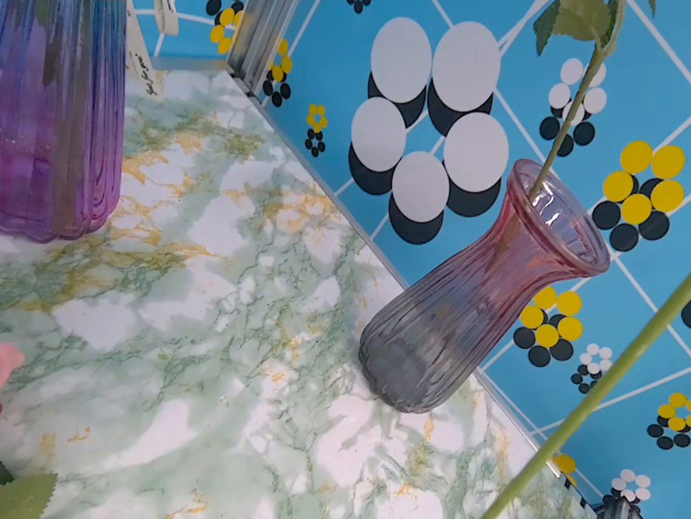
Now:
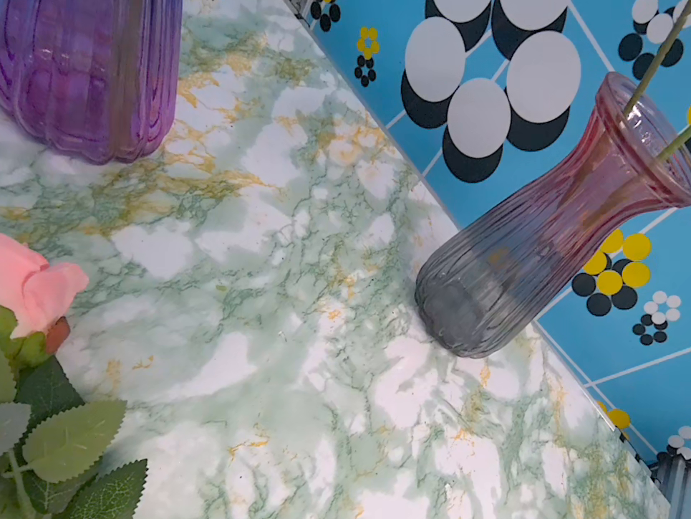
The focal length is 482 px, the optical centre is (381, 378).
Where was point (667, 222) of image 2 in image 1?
[591, 283]
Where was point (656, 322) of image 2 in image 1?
[592, 372]
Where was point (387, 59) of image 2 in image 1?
[335, 133]
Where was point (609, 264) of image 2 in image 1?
[546, 319]
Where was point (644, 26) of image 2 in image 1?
[559, 111]
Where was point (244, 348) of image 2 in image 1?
[184, 414]
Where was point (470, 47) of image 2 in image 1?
[409, 124]
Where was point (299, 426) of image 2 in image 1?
[239, 489]
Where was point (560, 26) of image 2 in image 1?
[487, 108]
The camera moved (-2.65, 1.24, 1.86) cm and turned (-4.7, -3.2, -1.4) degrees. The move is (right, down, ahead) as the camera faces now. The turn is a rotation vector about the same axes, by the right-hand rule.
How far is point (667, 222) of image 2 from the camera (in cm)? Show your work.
In image 1: (591, 283)
Lens distortion: small, but non-square pixels can throw off triangulation
Estimated depth ≈ 50.8 cm
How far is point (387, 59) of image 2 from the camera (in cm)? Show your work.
In image 1: (335, 133)
Lens distortion: small, but non-square pixels can throw off triangulation
Estimated depth ≈ 59.7 cm
